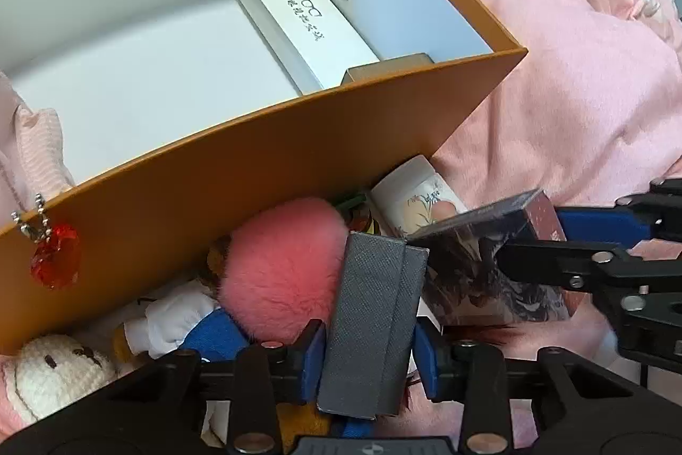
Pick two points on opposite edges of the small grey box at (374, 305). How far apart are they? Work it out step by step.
Physical size ≈ 6.9 cm
Edges: (355, 418), (387, 236)
Size in pixels = √((387 - 355)² + (418 - 236)²) = 185 px
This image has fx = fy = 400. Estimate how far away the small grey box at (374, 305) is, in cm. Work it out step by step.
Distance = focal length · physical size / size in pixels = 400 · 6.9 / 185 = 14.9 cm
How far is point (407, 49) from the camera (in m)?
0.240
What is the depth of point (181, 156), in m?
0.102
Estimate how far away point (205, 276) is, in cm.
18.1
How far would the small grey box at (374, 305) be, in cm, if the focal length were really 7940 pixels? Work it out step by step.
Distance = focal length · physical size / size in pixels = 7940 · 6.9 / 185 = 296.1 cm
